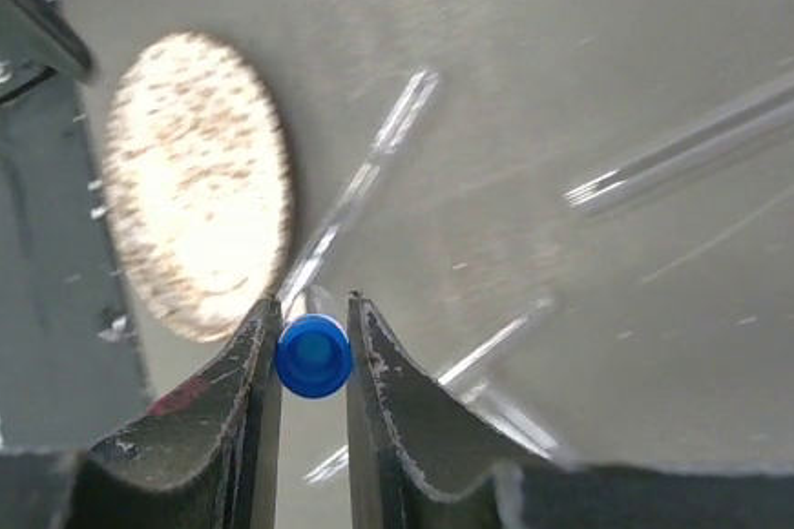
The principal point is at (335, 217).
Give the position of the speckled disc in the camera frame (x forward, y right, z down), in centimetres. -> (39.8, -7.7, -3.8)
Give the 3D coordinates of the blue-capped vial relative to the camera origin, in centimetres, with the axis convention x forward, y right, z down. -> (13.1, -0.4, 2.5)
